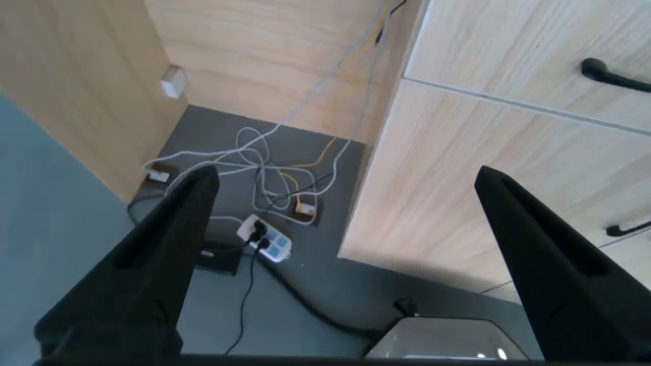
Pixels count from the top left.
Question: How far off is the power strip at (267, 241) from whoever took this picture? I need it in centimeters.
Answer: 101.5 centimeters

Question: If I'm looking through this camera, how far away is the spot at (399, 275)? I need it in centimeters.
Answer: 102.2 centimeters

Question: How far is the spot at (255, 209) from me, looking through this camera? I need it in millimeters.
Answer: 1070 millimeters

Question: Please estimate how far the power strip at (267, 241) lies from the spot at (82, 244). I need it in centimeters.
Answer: 53.3 centimeters

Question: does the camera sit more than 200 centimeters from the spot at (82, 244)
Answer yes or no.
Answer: no

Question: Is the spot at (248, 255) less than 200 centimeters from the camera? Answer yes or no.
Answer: yes

